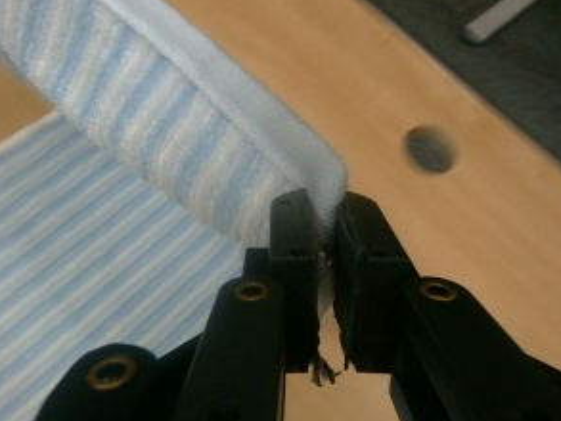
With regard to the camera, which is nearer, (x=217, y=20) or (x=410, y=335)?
(x=410, y=335)

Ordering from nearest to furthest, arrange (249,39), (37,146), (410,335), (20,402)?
(410,335) < (20,402) < (37,146) < (249,39)

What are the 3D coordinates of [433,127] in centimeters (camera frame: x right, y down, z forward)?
(13.9, -7.6, 37.8)

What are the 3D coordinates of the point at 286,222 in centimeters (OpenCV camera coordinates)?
(0.1, 0.3, 8.9)

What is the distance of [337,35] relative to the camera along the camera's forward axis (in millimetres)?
401

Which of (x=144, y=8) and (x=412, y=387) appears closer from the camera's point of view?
(x=412, y=387)

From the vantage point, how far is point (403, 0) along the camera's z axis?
50.52 inches

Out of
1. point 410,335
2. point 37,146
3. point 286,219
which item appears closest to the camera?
point 410,335

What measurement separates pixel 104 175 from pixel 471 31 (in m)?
1.261

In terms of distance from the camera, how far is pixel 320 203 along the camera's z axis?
103 millimetres

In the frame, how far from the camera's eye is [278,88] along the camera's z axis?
0.368 metres

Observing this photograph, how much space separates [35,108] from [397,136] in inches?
11.90

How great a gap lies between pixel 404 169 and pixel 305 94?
0.109 metres

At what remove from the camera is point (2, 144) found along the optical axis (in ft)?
1.034

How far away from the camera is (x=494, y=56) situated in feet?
4.092

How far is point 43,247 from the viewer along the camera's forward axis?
291mm

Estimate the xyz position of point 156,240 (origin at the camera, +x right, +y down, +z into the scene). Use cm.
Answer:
(-9.1, 2.2, 30.4)

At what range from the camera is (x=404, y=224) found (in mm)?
338

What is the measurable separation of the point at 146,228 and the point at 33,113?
0.135 metres

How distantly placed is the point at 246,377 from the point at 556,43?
1622 millimetres

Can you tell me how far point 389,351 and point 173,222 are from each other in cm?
25.5

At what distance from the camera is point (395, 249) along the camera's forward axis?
0.255 feet
